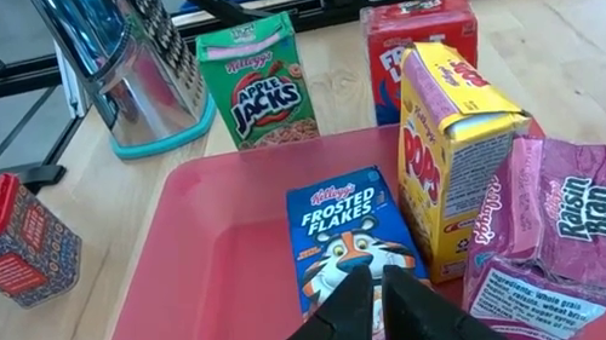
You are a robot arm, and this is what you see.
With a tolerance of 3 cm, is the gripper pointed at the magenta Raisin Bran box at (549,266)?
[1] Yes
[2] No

2

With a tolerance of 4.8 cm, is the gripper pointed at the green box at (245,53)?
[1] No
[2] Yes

1

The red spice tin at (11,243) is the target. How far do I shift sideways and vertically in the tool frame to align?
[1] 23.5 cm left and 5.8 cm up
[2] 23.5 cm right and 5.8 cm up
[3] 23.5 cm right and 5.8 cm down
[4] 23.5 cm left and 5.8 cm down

4

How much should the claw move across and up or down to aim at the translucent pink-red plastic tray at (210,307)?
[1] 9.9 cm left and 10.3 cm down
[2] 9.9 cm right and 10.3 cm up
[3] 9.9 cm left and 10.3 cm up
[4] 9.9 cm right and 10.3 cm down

1

